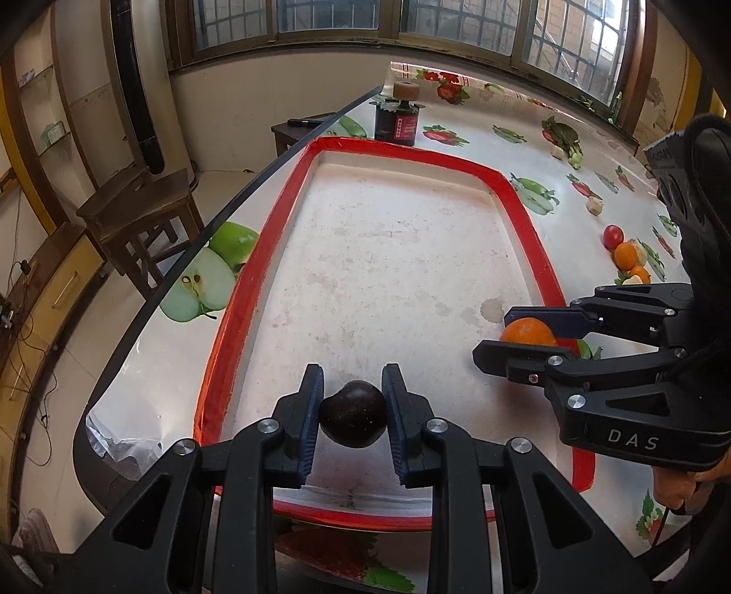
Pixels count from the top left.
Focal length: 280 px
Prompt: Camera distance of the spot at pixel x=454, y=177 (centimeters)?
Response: 26.9cm

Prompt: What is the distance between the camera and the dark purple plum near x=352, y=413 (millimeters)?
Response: 99mm

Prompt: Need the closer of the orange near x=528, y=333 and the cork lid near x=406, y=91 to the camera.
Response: The orange

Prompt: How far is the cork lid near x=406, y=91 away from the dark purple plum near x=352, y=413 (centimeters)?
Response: 35.3cm

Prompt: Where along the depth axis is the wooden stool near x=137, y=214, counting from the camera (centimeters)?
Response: 71.9cm

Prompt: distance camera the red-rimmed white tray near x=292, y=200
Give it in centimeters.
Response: 20.7cm

